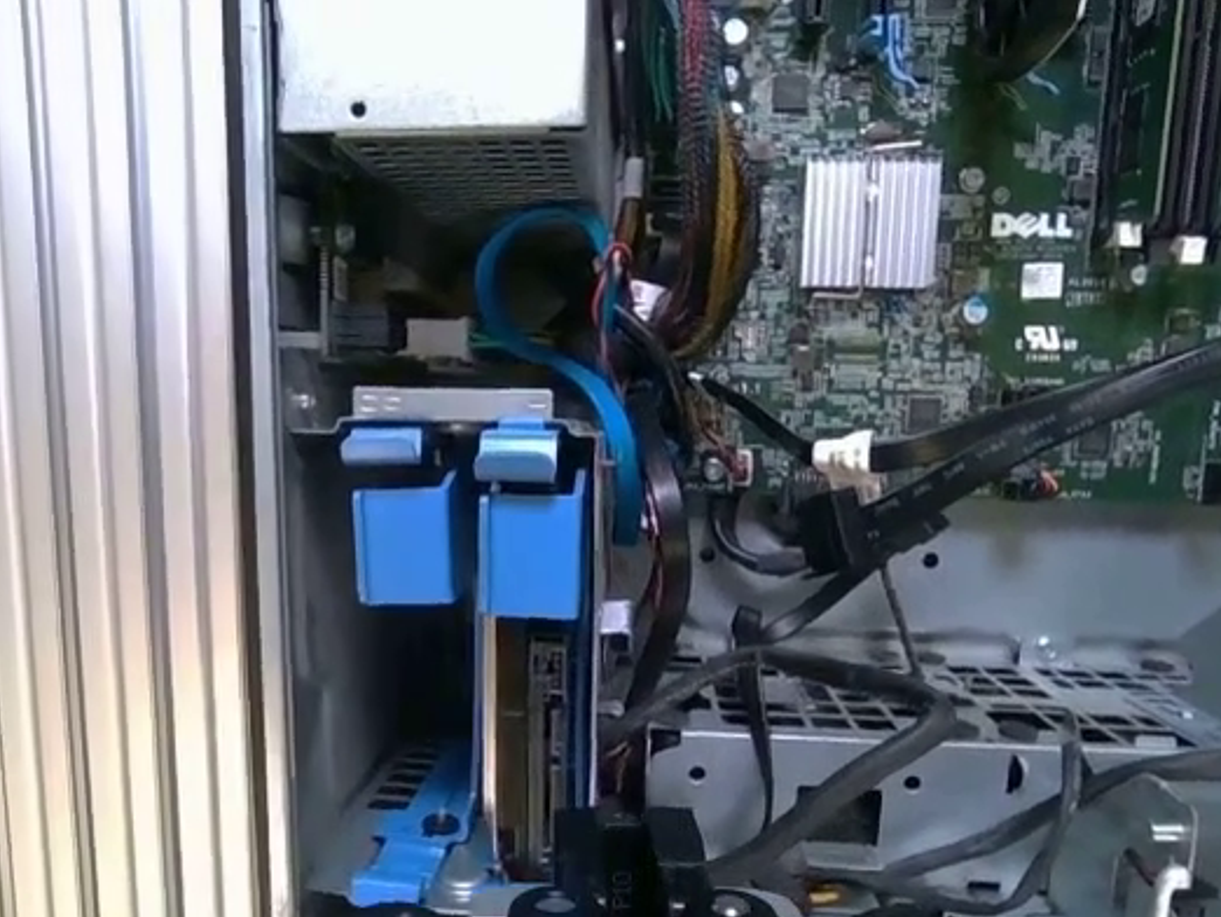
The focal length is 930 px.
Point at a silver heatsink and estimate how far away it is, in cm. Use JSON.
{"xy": [871, 207], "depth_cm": 30.4}
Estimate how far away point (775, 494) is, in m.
0.330
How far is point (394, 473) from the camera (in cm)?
20.6
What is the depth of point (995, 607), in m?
0.341
